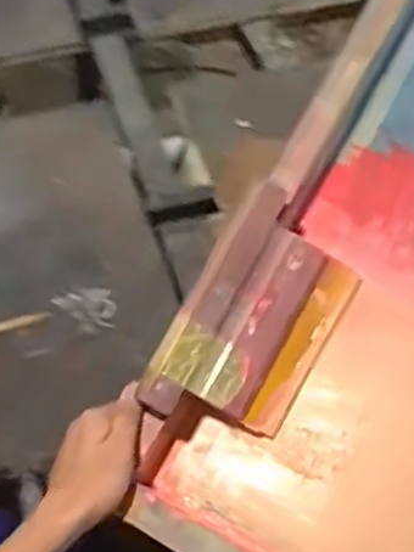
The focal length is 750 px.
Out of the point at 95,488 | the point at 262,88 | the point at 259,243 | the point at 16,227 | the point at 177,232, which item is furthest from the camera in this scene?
the point at 262,88

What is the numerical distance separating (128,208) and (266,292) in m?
0.504

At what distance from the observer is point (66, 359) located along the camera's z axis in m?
0.921

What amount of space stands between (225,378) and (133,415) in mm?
77

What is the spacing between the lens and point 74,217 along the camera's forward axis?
3.386 ft

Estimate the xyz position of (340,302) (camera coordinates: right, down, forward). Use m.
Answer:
(0.109, 0.022, 0.625)

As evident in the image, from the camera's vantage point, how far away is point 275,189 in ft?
2.047

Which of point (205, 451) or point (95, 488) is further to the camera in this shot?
point (205, 451)

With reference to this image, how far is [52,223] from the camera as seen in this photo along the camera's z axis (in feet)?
3.354

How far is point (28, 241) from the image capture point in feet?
3.326

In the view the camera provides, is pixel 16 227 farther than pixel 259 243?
Yes

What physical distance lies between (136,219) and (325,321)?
0.508 metres

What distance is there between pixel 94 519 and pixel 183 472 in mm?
95

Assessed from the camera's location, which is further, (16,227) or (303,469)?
(16,227)

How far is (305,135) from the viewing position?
0.659 m

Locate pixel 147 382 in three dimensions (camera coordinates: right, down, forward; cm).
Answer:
(-4.5, 8.1, 57.0)

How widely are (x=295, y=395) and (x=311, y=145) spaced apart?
21.2 centimetres

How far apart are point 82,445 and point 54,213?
1.693 ft

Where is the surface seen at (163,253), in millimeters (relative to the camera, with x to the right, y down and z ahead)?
(-64, -33, 1126)

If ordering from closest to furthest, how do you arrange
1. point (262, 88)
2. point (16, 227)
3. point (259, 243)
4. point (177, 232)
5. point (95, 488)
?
point (95, 488), point (259, 243), point (16, 227), point (177, 232), point (262, 88)

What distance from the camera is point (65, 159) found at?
1.180 metres

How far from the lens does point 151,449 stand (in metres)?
0.585

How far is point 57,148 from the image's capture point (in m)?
1.182
